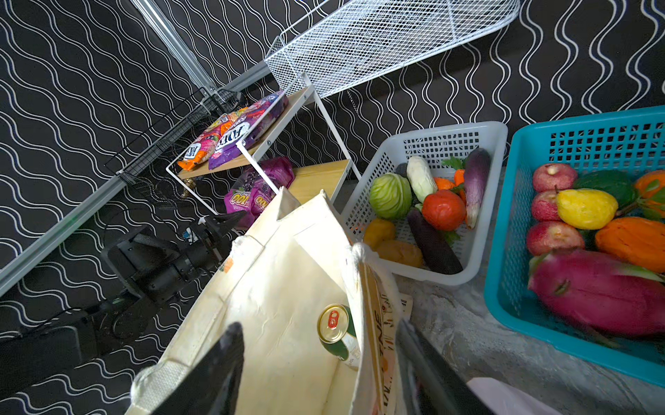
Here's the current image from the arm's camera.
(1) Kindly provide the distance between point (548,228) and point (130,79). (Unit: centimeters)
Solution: About 93.8 cm apart.
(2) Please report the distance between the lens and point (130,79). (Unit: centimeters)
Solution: 61.2 cm or so.
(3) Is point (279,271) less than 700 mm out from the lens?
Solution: yep
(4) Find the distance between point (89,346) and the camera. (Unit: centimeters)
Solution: The depth is 31.0 cm.
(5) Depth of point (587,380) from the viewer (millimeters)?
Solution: Depth: 271 mm.
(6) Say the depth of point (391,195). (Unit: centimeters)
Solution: 48.5 cm, roughly.
